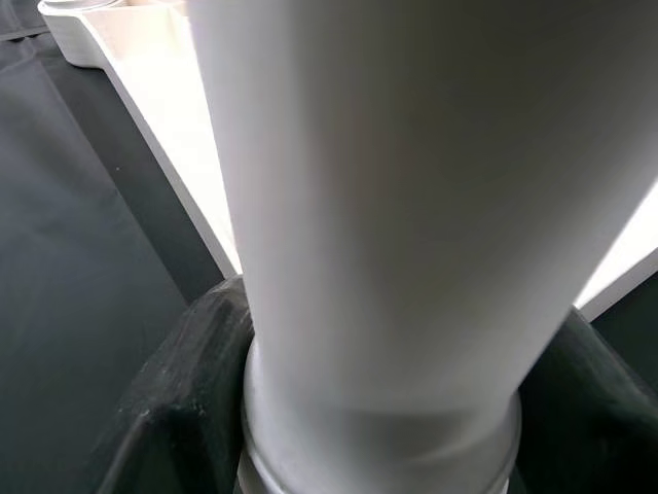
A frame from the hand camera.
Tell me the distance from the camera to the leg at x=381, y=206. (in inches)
about 1.8 in
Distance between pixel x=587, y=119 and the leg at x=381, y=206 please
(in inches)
about 0.9 in
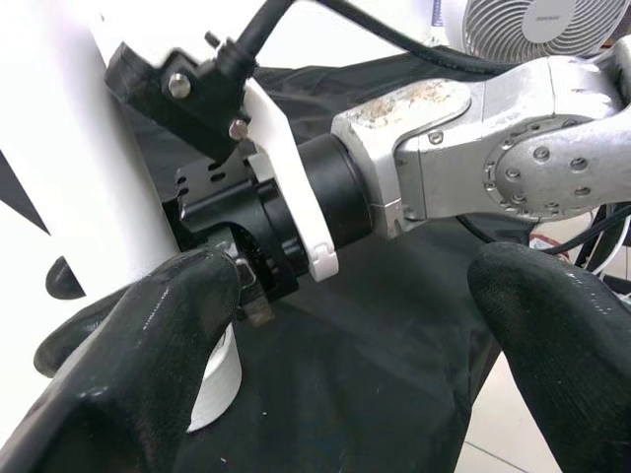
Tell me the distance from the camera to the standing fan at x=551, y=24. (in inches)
about 17.3 in
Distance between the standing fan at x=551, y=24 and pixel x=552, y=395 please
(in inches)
about 19.7 in
